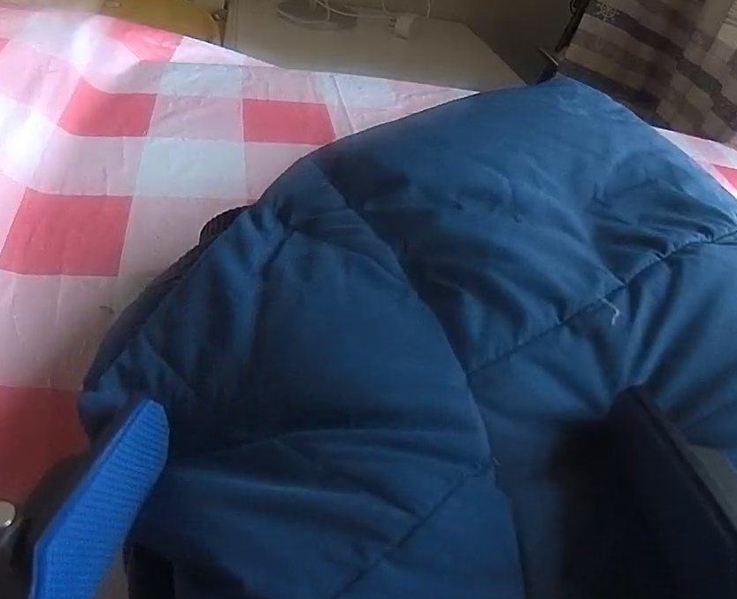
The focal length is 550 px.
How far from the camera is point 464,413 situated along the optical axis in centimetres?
11.0

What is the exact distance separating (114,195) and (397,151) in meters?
0.167

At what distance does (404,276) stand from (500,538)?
0.063m

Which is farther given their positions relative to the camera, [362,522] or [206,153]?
[206,153]

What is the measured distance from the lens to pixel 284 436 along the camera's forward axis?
0.358 feet

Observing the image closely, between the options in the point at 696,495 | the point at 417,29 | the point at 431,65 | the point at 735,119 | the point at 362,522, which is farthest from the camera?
the point at 417,29

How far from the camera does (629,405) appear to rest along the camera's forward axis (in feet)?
0.340

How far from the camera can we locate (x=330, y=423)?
0.358ft

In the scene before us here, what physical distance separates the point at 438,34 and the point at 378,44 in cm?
18.7

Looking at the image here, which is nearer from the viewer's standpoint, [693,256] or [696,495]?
[696,495]

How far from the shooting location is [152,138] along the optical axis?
0.942ft

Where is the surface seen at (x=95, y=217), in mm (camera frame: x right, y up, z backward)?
(-129, 36, -234)

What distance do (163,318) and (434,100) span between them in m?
0.332

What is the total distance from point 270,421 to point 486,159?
0.091m

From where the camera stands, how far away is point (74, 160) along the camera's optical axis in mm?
258

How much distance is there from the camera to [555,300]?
4.80 inches

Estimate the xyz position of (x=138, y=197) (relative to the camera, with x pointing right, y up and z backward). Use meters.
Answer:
(-0.114, 0.048, -0.251)

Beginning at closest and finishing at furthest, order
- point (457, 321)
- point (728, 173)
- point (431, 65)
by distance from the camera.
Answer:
point (457, 321), point (728, 173), point (431, 65)

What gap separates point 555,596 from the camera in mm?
93

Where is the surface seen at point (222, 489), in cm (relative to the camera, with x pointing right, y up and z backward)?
(-2.9, -3.9, -10.3)

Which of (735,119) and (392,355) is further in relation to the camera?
(735,119)

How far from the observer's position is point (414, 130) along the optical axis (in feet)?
0.520

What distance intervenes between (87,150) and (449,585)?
278 millimetres
